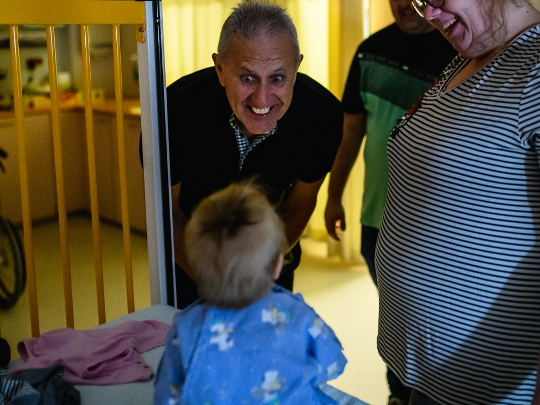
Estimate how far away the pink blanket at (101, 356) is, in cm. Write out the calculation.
Endpoints: (18, 352), (166, 335)
Actual size ~ 33.1 cm
Apparent size = sqrt((166 - 18)**2 + (352 - 335)**2) = 149 px
Focal length ~ 590 px
Distance = focal length * actual size / apparent size = 590 * 33.1 / 149 = 131.1 cm
